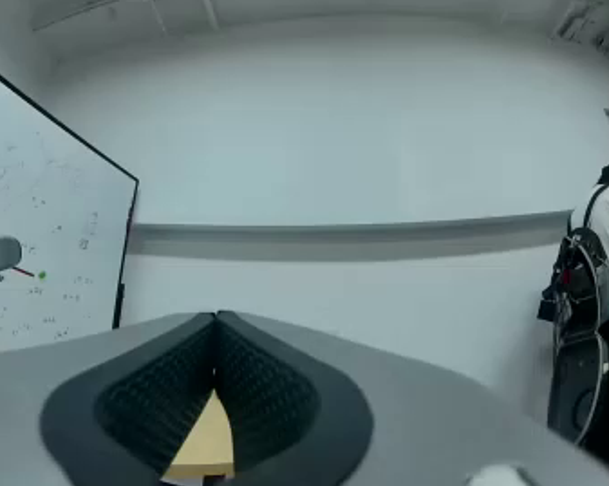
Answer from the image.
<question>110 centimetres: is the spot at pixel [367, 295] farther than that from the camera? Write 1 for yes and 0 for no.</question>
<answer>1</answer>
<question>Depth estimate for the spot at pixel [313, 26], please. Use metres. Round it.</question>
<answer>Around 1.61 metres.</answer>
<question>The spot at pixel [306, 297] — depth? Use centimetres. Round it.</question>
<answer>Estimated at 140 centimetres.</answer>
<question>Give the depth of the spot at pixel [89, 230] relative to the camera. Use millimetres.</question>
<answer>Depth: 919 millimetres.</answer>
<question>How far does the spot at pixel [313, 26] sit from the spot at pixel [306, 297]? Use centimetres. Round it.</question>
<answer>Roughly 180 centimetres.</answer>
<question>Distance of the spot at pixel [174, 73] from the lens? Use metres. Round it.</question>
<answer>About 1.49 metres.</answer>
